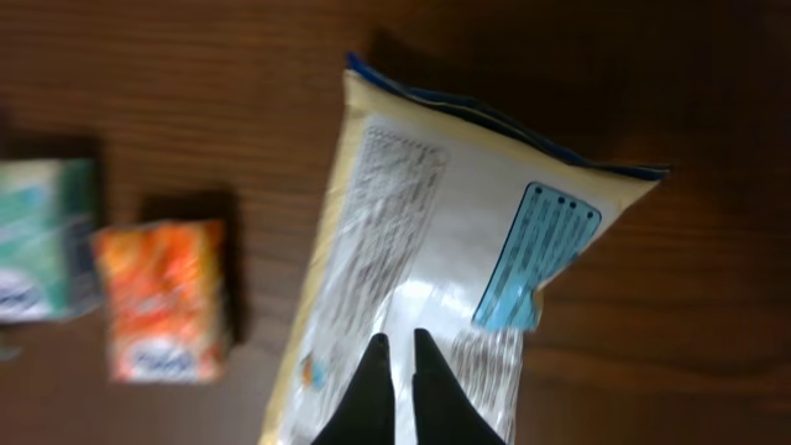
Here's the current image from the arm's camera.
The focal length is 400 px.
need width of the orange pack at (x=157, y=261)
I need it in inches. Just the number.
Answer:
2
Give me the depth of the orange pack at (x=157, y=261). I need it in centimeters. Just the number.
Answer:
18
